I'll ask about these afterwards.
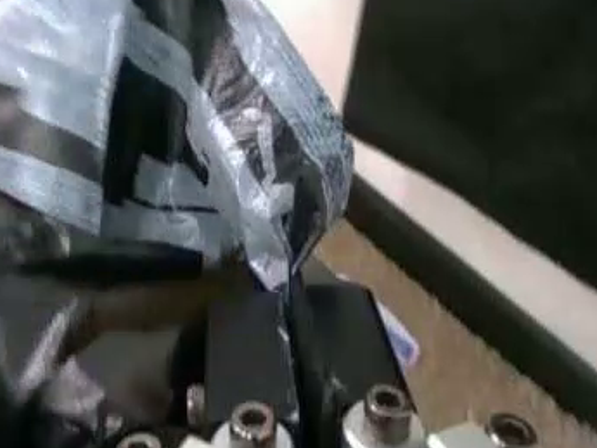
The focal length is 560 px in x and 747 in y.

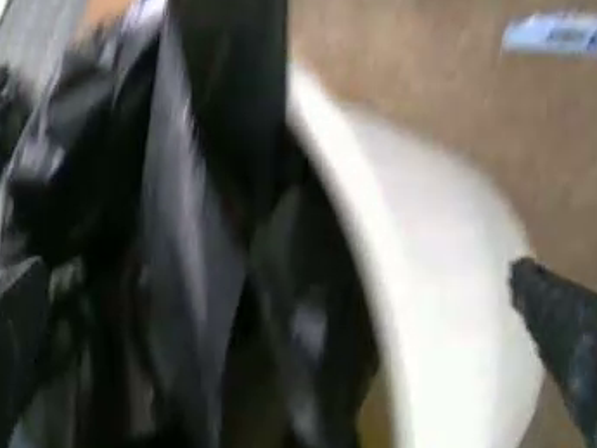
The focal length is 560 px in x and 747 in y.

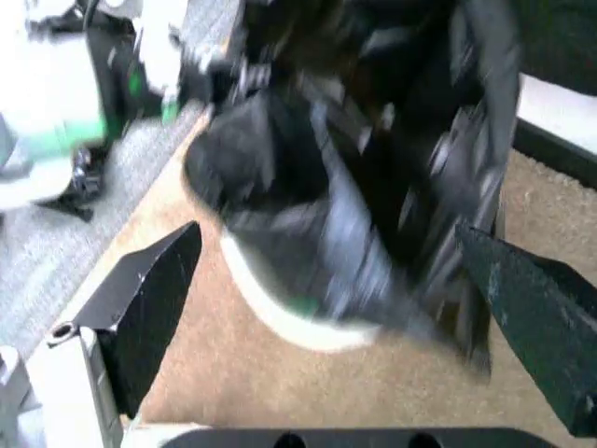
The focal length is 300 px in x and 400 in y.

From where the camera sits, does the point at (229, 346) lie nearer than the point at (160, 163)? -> Yes.
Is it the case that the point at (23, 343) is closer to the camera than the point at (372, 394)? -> No.
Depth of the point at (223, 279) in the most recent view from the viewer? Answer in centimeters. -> 67.3 cm from the camera.
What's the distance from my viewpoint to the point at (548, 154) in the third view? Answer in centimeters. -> Approximately 51.1 cm.
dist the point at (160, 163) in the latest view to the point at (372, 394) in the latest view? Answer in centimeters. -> About 72.0 cm.
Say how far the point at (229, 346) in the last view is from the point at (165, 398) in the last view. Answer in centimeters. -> About 16.1 cm apart.
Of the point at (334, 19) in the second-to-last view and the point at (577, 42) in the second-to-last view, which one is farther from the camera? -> the point at (334, 19) in the second-to-last view
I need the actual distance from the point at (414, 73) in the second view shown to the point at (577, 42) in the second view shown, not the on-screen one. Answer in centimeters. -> roughly 15.0 cm
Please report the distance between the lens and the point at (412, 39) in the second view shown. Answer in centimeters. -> It's roughly 64.5 cm from the lens.
